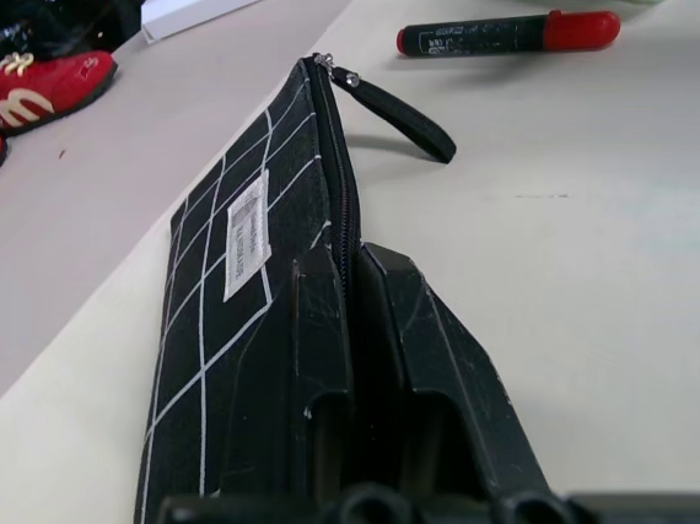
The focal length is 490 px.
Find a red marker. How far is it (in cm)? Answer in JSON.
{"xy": [556, 32], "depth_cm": 24.3}
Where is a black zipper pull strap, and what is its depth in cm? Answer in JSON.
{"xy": [412, 122], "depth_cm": 22.0}
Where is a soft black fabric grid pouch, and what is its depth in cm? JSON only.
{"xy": [291, 152], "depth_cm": 17.7}
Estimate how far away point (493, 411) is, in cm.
6.0
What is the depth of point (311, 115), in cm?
18.2
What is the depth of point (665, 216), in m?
0.166
